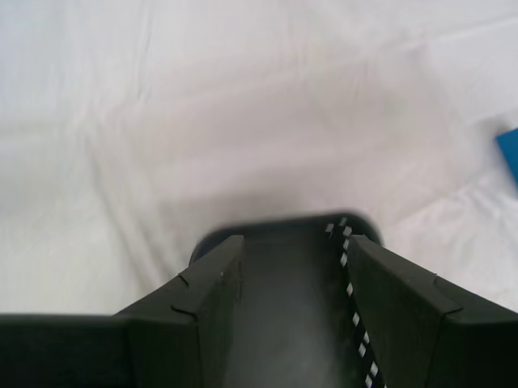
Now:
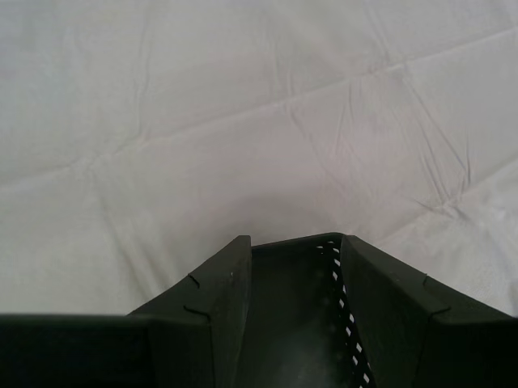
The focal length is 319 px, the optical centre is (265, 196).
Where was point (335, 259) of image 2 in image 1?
[344, 245]
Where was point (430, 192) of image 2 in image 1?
[445, 178]
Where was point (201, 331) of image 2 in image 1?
on the gripper
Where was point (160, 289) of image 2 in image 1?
[155, 265]
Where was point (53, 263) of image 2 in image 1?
[38, 230]
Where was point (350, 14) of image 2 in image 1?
out of view
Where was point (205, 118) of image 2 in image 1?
[211, 84]
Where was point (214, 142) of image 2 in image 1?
[220, 111]
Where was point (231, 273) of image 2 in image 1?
on the gripper
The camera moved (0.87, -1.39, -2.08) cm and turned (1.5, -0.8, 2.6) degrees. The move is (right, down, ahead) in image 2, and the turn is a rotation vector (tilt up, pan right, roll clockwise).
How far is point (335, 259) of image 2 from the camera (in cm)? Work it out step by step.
In image 1: (344, 245)
Lens distortion: small
Corrected for the turn = (344, 245) rotated by (-1.5, 0.8, -2.6) degrees = (351, 250)
Shift in x = 351 - 335 = 16 px
Pixels from centre = 351 - 265 = 86 px
Depth = (focal length * move right - pixels from centre * move ahead) / shift = (319 * 0.87 - 86 * (-2.08)) / 16 = (277.53 - (-178.88)) / 16 = 456.41 / 16 = 28.5 cm
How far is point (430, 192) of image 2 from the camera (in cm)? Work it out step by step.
In image 1: (445, 178)
Lens distortion: small
Corrected for the turn = (445, 178) rotated by (-1.5, 0.8, -2.6) degrees = (450, 178)
Shift in x = 450 - 430 = 20 px
Pixels from centre = 450 - 265 = 185 px
Depth = (focal length * move right - pixels from centre * move ahead) / shift = (319 * 0.87 - 185 * (-2.08)) / 20 = (277.53 - (-384.8)) / 20 = 662.33 / 20 = 33.1 cm
